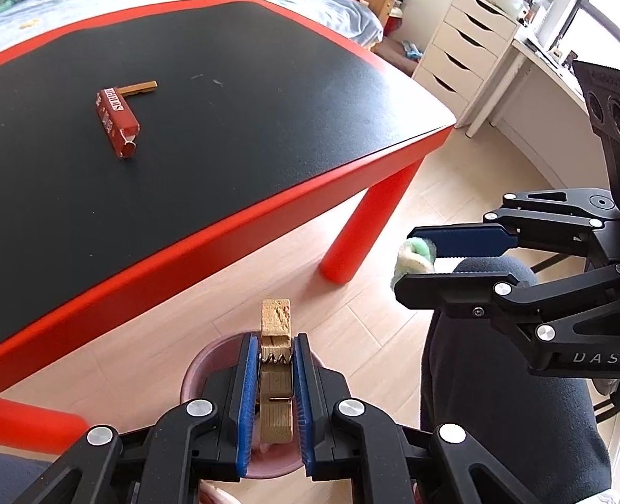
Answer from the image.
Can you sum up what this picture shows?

Two black grippers hold small objects beside a black-topped table with red edges, with a pinkish round container below and a room with drawers and a desk behind.

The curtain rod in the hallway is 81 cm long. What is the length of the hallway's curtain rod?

The hallway's curtain rod is 81 cm long.

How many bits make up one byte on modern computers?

Eight bits

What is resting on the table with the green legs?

The table's legs are red, not green, and a small red packet and a thin brown strip rest on it.

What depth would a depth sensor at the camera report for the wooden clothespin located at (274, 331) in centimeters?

About 12.2 centimetres

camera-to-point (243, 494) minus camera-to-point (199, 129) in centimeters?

About 21.9 centimetres

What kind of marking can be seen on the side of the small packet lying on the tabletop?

It has pale lettering printed on its side.

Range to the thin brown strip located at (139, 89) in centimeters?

About 25.2 centimetres

